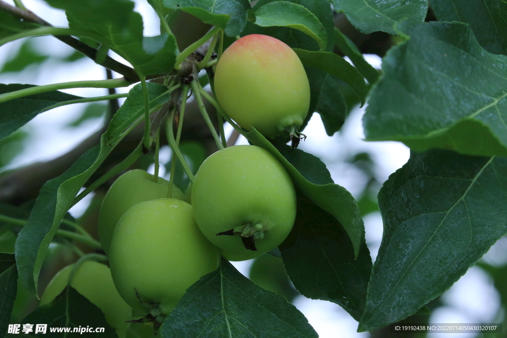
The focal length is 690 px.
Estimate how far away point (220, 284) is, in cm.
25.8
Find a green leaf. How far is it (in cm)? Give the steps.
Location: (73, 183)
Edges: (18, 269), (150, 82)
Size in the image = √((150 − 18)² + (269 − 82)²) = 229 px
Real size ≈ 8.6 cm
Depth = focal length × real size ÷ size in the image = 690 × 8.6 ÷ 229 = 25.9 cm
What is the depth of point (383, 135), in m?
0.181
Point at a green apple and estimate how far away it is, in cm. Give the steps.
Location: (263, 85)
Edges: (232, 43), (296, 134)
Size in the image = √((296 − 232)² + (134 − 43)²) = 111 px
Real size ≈ 4.2 cm
Depth = focal length × real size ÷ size in the image = 690 × 4.2 ÷ 111 = 26.1 cm
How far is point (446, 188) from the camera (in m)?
0.248
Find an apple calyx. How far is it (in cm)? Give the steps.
Location: (247, 234)
Edges: (217, 233), (263, 235)
Size in the image = √((263 − 217)² + (235 − 233)²) = 46 px
Real size ≈ 1.6 cm
Depth = focal length × real size ÷ size in the image = 690 × 1.6 ÷ 46 = 24.0 cm
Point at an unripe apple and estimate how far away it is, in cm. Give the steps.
Location: (159, 254)
Edges: (139, 311), (178, 200)
Size in the image = √((178 − 139)² + (311 − 200)²) = 118 px
Real size ≈ 4.2 cm
Depth = focal length × real size ÷ size in the image = 690 × 4.2 ÷ 118 = 24.6 cm
